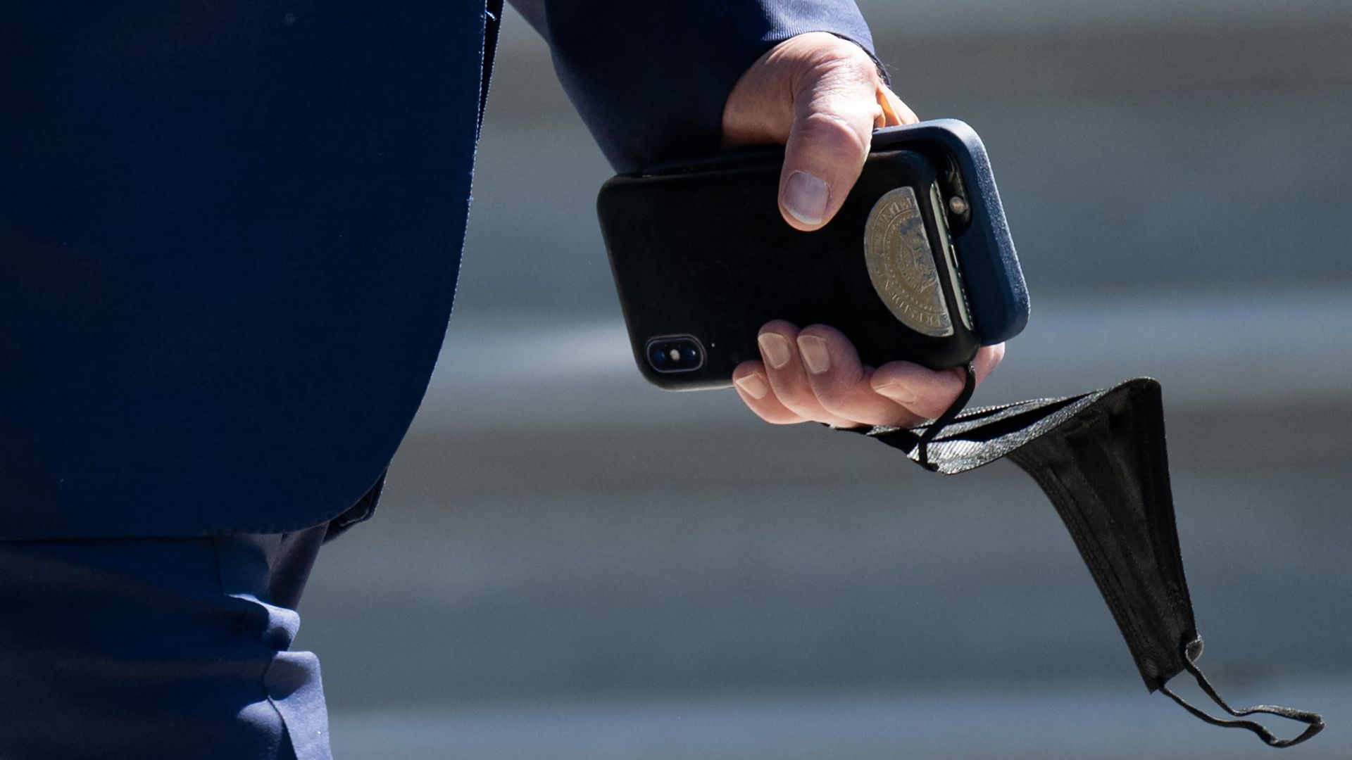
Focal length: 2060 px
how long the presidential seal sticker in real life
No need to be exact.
roughly 6 cm
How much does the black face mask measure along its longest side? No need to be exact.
roughly 20 cm
